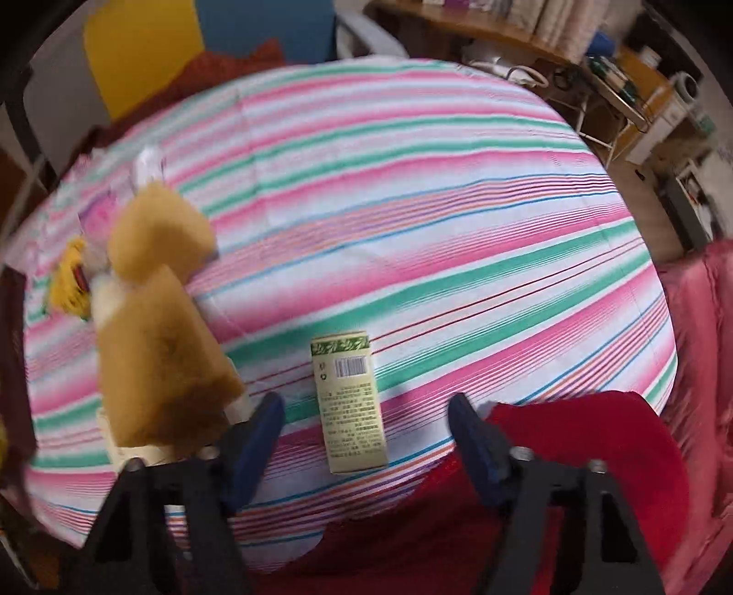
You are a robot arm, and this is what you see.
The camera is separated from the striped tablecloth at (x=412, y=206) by 21.6 centimeters.
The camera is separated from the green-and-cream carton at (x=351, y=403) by 14.3 centimeters.
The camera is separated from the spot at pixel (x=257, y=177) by 22.2 centimeters.
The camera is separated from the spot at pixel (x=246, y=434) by 8.4 centimeters.
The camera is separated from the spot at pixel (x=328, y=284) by 19.4 centimeters.
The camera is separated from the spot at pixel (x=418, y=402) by 17.3 centimeters.
